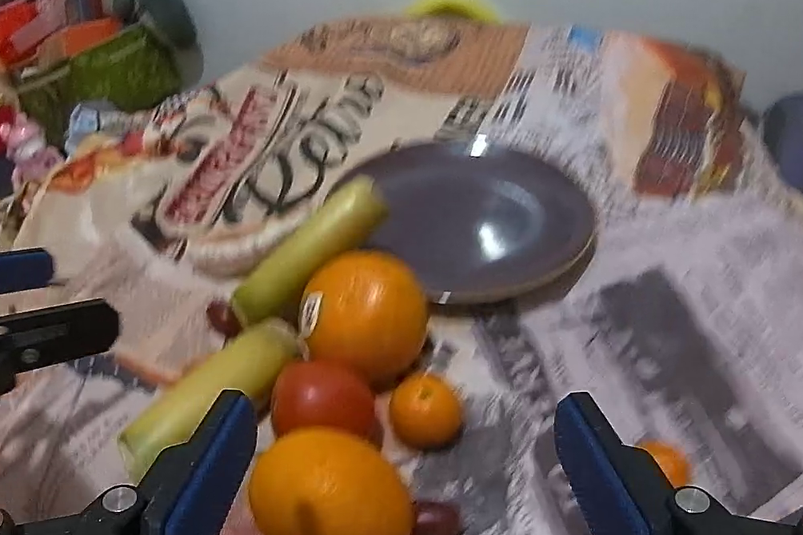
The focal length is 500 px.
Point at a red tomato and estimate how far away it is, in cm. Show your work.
Position in the image: (312, 391)
Edge pixels: (271, 397), (374, 403)
Apparent size = √((374 - 271)² + (403 - 397)²) = 103 px
Real size ≈ 4.5 cm
Distance = focal length · real size / apparent size = 500 · 4.5 / 103 = 21.8 cm
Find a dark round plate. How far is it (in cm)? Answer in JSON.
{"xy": [485, 221], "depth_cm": 35.3}
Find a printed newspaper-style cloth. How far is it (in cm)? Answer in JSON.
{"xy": [717, 326], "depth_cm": 26.2}
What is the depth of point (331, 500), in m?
0.15
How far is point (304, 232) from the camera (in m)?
0.28
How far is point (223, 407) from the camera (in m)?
0.10
